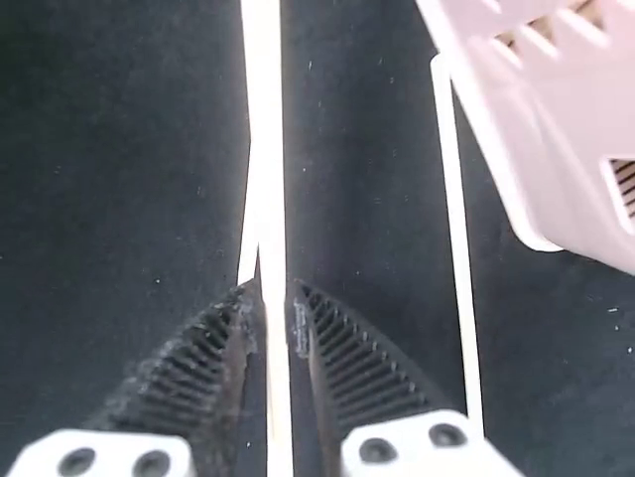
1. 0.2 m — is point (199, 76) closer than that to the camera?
yes
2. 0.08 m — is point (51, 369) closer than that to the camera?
no
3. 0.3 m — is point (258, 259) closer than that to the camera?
yes
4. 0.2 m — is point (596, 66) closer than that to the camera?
yes
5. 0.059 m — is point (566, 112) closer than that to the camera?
no
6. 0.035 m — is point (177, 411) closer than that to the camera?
no
